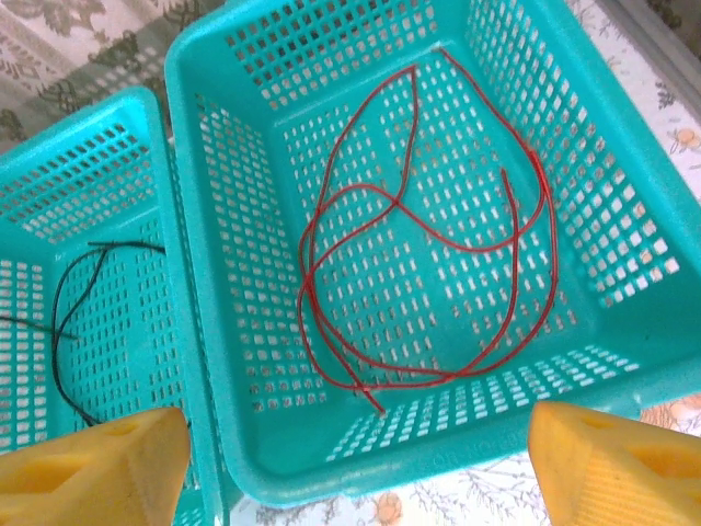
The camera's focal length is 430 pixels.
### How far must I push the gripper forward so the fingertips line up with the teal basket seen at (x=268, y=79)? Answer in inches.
13.7 inches

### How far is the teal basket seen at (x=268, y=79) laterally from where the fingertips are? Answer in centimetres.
7.5 centimetres left

